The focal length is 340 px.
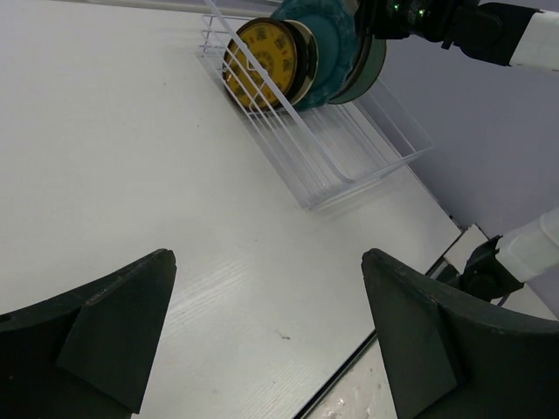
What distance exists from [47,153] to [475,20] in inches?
20.38

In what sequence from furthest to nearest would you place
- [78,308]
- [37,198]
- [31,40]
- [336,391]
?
[31,40], [336,391], [37,198], [78,308]

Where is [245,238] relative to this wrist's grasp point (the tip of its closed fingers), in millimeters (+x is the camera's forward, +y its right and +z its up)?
(321, -44, -17)

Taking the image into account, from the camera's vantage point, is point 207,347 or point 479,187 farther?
point 479,187

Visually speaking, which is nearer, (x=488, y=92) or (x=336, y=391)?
(x=336, y=391)

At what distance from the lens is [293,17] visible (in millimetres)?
606

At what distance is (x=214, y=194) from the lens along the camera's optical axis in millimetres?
484

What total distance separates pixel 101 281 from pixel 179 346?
0.286m

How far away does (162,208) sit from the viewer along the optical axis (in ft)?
1.421

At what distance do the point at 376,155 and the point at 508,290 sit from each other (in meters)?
0.378

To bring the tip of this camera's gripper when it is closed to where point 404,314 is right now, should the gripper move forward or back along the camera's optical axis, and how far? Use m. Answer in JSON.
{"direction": "back", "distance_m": 0.049}

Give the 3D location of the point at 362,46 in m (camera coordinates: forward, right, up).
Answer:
(0.570, 0.134, 0.282)

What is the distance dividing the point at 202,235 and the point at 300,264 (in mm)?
146

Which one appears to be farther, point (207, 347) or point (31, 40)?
point (31, 40)

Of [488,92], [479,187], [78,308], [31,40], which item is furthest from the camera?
[479,187]

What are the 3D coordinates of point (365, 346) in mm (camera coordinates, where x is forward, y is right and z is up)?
(474, 116, -184)

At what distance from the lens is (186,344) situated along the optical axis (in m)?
0.362

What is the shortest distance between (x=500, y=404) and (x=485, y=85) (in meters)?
0.801

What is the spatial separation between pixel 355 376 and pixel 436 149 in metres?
0.580

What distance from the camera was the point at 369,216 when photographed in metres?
0.628

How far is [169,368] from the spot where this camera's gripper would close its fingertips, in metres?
0.260

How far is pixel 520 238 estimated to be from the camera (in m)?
0.471

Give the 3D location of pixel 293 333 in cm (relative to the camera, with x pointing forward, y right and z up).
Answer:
(42.9, 1.4, -15.0)

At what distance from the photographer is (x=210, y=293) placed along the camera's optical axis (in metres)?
0.404

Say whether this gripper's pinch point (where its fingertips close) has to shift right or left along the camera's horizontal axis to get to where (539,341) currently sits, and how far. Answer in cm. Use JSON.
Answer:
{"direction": "right", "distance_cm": 4.2}

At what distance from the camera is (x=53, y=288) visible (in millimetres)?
329

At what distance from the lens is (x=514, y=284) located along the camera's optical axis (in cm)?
48.0
